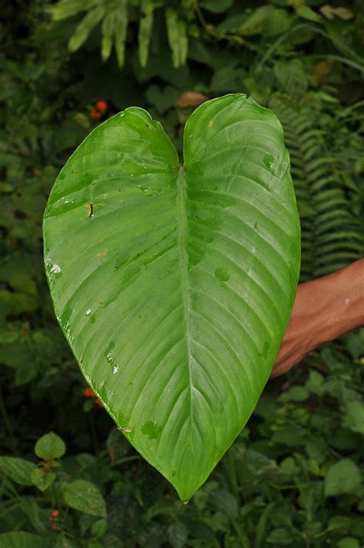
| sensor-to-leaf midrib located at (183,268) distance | 1.17 metres |
